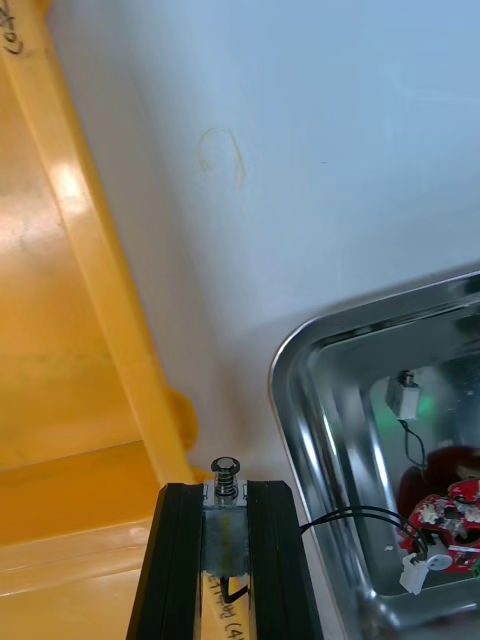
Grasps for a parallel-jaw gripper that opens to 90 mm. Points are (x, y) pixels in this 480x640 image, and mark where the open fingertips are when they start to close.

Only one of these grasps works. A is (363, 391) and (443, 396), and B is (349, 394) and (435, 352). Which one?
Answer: A

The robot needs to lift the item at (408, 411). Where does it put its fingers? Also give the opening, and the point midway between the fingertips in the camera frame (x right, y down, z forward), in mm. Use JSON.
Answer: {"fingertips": [[376, 393], [429, 396]], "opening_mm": 32, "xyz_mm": [104, 51, 236]}

